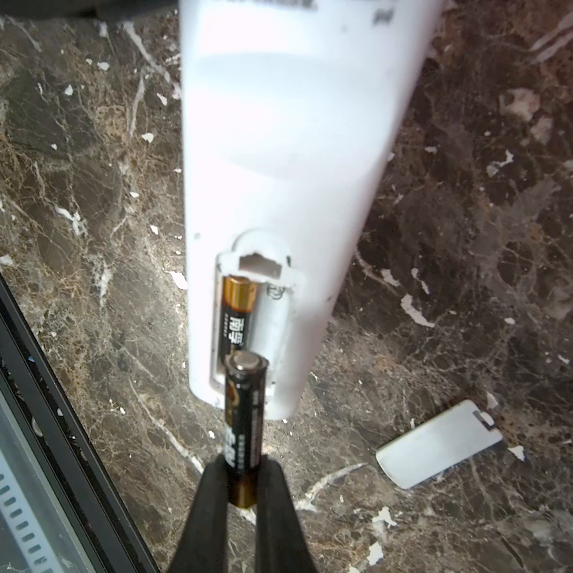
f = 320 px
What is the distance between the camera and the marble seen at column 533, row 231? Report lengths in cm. 15.6 centimetres.
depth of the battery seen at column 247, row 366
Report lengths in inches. 3.2 inches.
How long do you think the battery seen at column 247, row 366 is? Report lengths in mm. 41 millimetres.
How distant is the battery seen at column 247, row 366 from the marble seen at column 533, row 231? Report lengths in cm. 16.6 centimetres.
